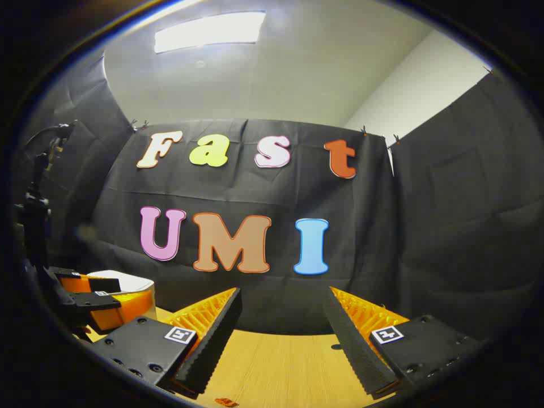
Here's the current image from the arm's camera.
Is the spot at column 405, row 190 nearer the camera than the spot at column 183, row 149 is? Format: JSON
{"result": true}
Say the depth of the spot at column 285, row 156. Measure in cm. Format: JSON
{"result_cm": 98.5}
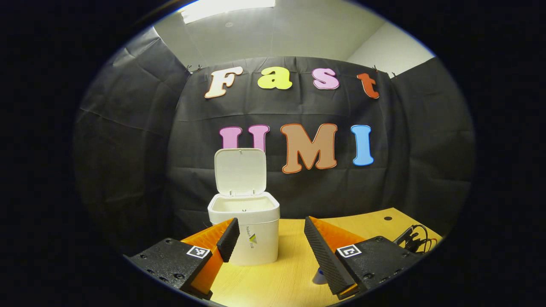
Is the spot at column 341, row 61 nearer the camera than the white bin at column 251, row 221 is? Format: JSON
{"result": false}
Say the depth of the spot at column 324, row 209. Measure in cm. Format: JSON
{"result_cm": 73.2}
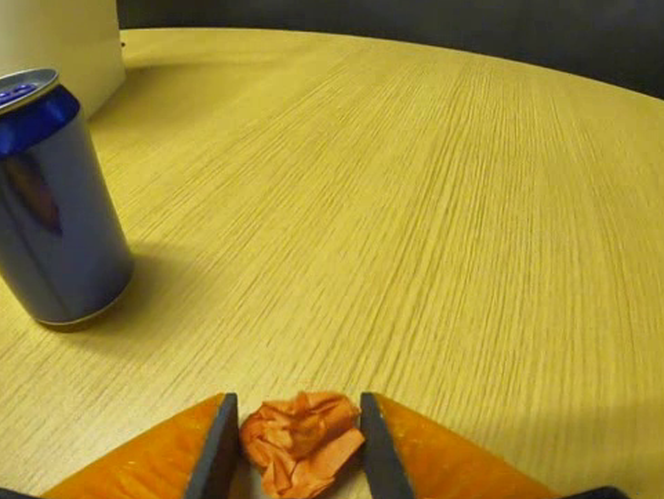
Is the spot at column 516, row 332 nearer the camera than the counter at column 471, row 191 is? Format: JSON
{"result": true}
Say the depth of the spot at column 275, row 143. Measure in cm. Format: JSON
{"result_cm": 29.7}
